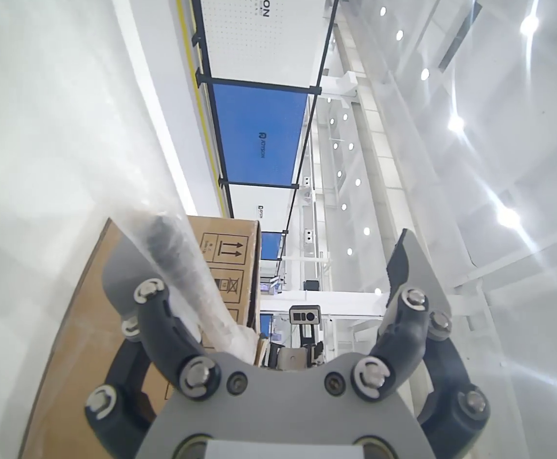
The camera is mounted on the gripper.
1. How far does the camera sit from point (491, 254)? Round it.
It's 4.3 metres away.
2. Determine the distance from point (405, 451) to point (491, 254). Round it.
roughly 6.0 metres
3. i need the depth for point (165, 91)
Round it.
It's roughly 1.5 metres from the lens.
